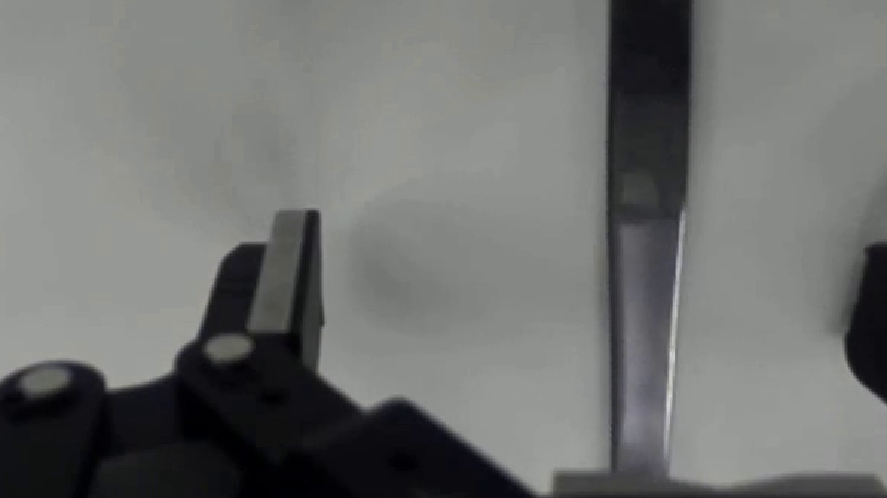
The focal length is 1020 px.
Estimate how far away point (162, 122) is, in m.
0.163
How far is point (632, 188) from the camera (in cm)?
15.0
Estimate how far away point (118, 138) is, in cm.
16.6
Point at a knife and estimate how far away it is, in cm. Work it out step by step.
Position in the image: (648, 150)
Edges: (606, 163), (688, 165)
Size in pixels = √((688 - 606)² + (165 - 163)²) = 82 px
True size ≈ 1.2 cm
Distance from the camera = focal length × true size / size in pixels = 1020 × 1.2 / 82 = 14.9 cm
